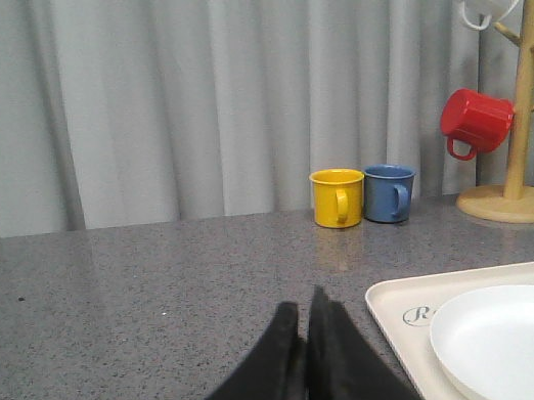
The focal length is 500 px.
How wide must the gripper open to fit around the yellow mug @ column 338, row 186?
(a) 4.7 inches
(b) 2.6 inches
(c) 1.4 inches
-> b
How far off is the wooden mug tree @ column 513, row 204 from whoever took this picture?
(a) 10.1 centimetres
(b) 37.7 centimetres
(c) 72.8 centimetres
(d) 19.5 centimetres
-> c
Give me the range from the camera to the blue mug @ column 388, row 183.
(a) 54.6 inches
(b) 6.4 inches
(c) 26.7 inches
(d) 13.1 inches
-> c
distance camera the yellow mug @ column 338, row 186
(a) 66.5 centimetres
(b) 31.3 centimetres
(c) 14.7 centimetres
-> a
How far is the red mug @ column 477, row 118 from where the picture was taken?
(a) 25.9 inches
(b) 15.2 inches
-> a
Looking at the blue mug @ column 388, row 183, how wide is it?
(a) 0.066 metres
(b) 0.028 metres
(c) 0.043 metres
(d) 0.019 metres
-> a
